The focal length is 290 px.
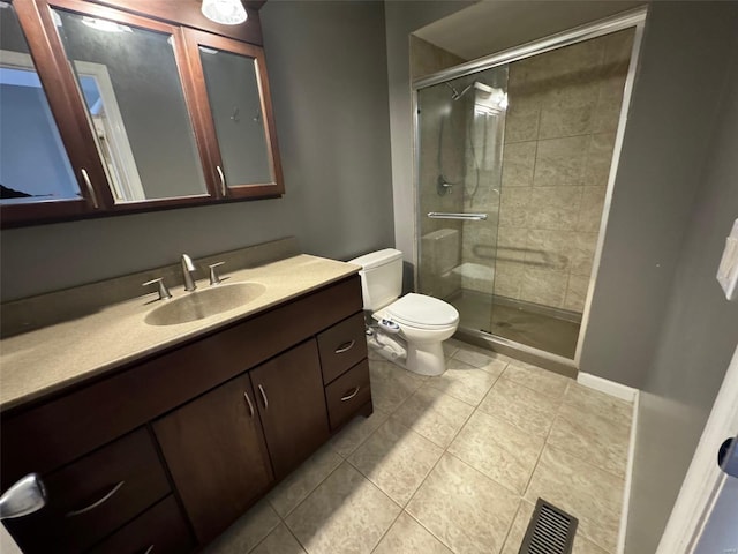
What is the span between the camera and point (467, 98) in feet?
6.93

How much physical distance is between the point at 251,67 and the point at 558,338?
2566 mm

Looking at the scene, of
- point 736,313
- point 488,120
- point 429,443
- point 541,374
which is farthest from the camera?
point 488,120

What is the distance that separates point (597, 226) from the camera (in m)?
2.16

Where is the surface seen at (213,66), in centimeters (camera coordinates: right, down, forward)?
(-66, -89, 121)

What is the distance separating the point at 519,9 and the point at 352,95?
1023mm

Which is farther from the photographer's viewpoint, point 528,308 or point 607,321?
point 528,308

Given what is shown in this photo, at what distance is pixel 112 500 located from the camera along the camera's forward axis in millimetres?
763

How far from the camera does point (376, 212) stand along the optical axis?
215cm

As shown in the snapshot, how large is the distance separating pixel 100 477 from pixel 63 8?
4.54ft

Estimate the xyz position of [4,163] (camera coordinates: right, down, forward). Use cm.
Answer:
(-110, -34, 86)

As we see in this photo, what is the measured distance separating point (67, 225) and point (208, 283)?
1.59ft

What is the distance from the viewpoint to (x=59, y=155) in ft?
3.03

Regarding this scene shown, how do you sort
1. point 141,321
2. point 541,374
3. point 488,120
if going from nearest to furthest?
point 141,321 → point 541,374 → point 488,120

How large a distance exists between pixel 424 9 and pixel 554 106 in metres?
1.21

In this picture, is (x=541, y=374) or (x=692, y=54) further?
(x=541, y=374)

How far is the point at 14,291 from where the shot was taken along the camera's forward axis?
0.94 meters

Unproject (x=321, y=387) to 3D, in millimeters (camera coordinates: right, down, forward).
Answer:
(-211, 484, 1259)

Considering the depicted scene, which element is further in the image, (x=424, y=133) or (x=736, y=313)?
(x=424, y=133)

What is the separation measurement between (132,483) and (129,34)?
1475mm

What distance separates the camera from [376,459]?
4.41ft

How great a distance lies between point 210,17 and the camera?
3.69 ft

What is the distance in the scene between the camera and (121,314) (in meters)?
1.02
